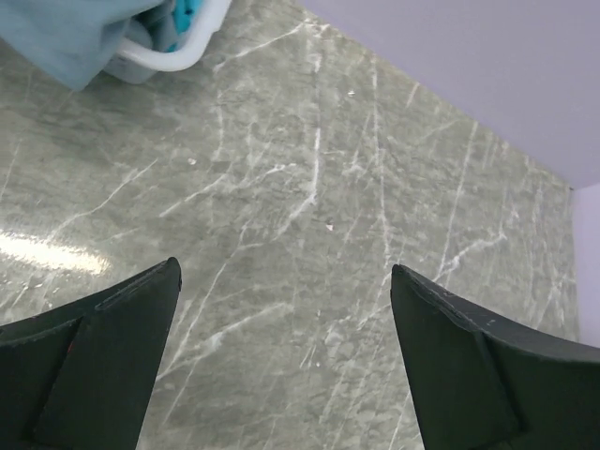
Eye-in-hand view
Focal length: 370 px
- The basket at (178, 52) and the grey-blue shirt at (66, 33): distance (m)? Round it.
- 0.08 m
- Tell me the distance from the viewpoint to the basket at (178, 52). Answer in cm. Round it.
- 28 cm
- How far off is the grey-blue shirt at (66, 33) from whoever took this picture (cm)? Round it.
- 22 cm
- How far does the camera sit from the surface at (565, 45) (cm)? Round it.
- 49 cm
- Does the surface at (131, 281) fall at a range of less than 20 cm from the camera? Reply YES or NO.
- YES
